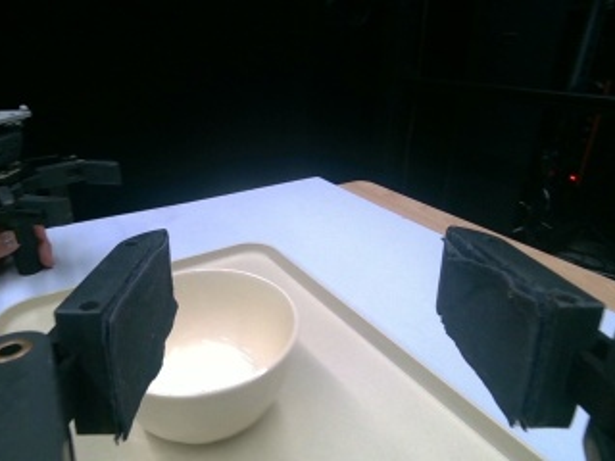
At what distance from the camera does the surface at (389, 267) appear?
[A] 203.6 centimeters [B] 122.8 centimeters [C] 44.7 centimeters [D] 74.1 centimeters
[C] 44.7 centimeters
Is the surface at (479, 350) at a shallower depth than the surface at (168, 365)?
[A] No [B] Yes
[B] Yes
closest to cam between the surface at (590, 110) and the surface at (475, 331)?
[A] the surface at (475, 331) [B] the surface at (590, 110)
[A] the surface at (475, 331)
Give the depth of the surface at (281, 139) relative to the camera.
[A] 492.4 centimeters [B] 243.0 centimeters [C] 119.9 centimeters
[C] 119.9 centimeters
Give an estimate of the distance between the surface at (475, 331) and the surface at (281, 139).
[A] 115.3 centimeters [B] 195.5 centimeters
[A] 115.3 centimeters
